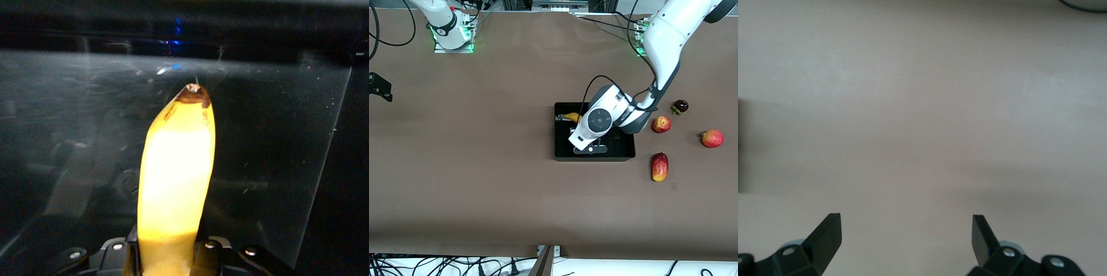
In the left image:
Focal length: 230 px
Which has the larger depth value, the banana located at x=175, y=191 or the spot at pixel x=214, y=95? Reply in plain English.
The spot at pixel x=214, y=95.
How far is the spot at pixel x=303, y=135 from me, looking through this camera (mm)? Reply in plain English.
174 millimetres or so.
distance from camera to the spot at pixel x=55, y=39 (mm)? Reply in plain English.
148 millimetres from the camera.
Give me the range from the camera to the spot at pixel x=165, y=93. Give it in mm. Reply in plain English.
Roughly 161 millimetres from the viewpoint.
